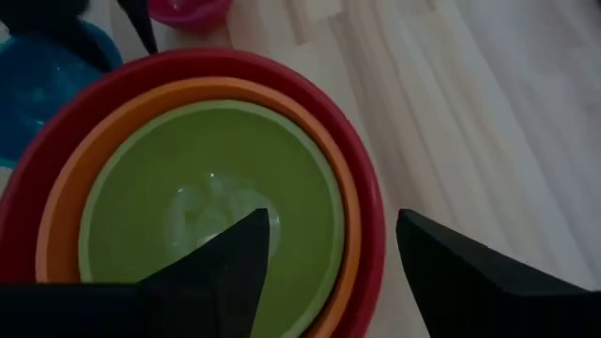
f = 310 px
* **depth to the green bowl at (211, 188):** 26.6 cm.
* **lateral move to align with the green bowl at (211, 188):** 8.9 cm left.
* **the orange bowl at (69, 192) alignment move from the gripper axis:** 18.6 cm left and 4.0 cm down.
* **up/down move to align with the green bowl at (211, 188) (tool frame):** 5.2 cm down.
